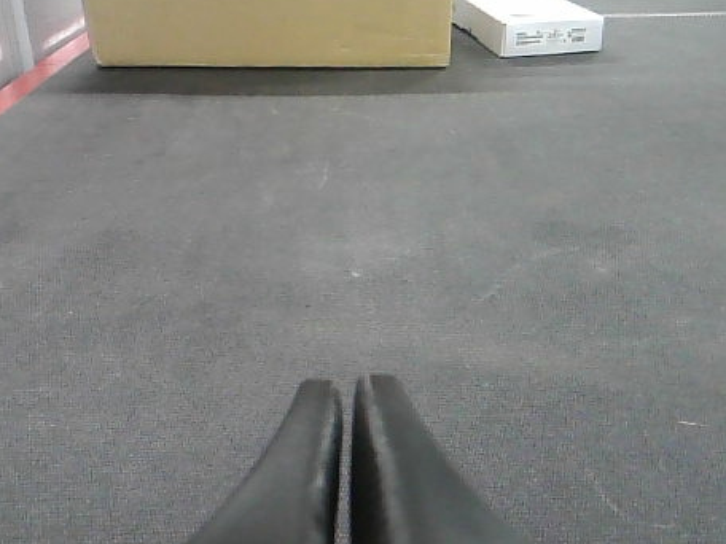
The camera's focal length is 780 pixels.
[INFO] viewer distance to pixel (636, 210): 58 centimeters.
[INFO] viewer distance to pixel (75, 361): 41 centimeters.
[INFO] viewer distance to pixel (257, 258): 52 centimeters.
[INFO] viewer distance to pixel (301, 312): 46 centimeters.
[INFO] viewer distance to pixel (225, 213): 58 centimeters.
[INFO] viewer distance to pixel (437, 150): 70 centimeters.
